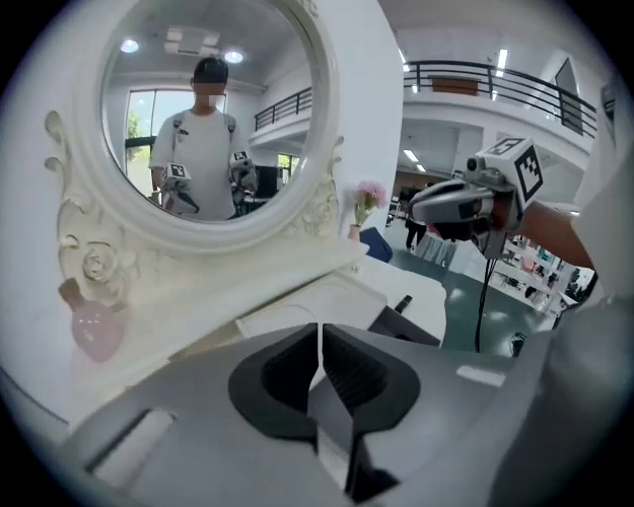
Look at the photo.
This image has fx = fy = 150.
- the spot at pixel (435, 249) distance to camera: 2283 mm
- the spot at pixel (377, 281) depth (from camera): 474 mm
- the spot at pixel (263, 297) z distance from camera: 251 mm
- the spot at pixel (208, 242) compared to the spot at pixel (307, 202), nearer: The spot at pixel (208, 242)
- which nearer the spot at pixel (318, 252) or the spot at pixel (409, 129): The spot at pixel (318, 252)
- est. distance the spot at pixel (208, 242) to the spot at pixel (318, 252): 271 mm
